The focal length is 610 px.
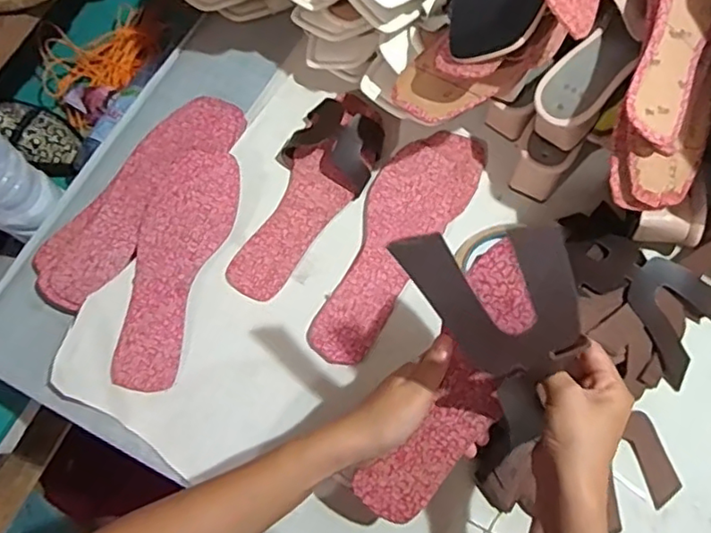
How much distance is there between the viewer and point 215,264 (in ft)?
2.032

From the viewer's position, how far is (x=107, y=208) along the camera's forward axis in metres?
0.632

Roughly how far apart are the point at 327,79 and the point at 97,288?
1.079ft

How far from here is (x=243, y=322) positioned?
60.5 cm

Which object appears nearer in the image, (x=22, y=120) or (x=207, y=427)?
(x=207, y=427)

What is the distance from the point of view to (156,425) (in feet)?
1.909

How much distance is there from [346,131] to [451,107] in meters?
0.139

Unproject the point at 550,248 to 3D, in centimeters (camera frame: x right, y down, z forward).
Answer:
(10.8, -1.0, 33.1)

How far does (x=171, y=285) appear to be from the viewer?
1.996 feet

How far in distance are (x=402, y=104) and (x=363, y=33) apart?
0.379 feet

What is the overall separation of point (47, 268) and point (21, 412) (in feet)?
0.811

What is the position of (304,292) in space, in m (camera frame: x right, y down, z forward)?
(-0.050, 0.026, 0.611)

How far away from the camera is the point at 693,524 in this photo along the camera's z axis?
52.7 centimetres

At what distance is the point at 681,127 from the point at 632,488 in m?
0.322

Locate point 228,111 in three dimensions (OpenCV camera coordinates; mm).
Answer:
(-135, -166, 659)

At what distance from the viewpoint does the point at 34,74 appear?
2.993 ft

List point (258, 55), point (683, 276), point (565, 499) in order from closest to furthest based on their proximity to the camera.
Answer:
point (565, 499)
point (683, 276)
point (258, 55)

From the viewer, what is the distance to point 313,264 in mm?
620

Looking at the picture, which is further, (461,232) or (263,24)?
(263,24)

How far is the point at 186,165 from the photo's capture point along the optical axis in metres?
0.636

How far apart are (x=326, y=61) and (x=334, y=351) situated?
0.994 ft

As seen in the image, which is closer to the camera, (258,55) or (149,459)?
(149,459)

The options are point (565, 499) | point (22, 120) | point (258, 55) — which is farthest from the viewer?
point (22, 120)
